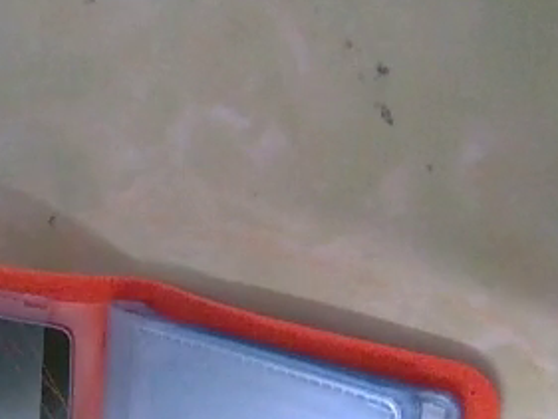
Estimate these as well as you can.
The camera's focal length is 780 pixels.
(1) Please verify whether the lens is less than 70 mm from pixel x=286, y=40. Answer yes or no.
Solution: no
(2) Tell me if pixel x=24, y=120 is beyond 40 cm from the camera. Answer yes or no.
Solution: no
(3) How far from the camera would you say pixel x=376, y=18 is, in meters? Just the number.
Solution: 0.130
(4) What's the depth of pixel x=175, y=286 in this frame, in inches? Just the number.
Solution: 6.1
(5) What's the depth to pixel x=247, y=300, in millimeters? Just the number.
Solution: 148
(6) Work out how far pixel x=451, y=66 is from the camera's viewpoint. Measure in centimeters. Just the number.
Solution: 12.6
